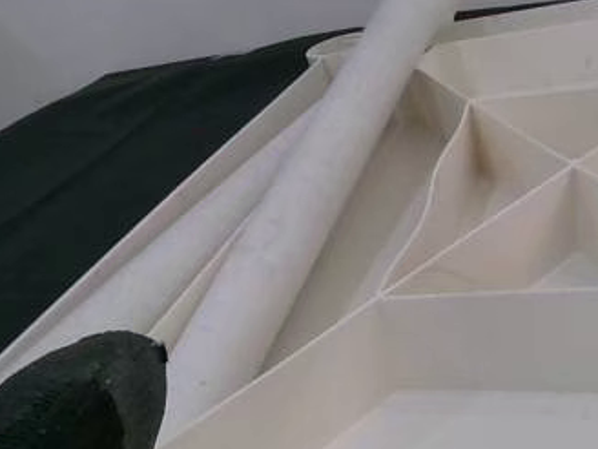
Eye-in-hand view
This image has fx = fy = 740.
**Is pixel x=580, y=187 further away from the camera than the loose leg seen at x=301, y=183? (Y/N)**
N

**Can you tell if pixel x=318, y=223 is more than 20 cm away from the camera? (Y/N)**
Y

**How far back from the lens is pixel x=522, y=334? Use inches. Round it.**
~8 in

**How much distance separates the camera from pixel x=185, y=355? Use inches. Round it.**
~9 in

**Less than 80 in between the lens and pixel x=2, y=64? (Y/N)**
Y

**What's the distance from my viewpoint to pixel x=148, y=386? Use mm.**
~93 mm

